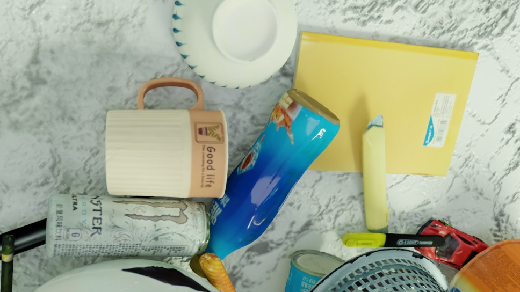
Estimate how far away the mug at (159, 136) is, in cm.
46.5
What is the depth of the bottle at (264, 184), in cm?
50.4
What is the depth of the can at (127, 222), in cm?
47.4
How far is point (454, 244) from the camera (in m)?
0.601
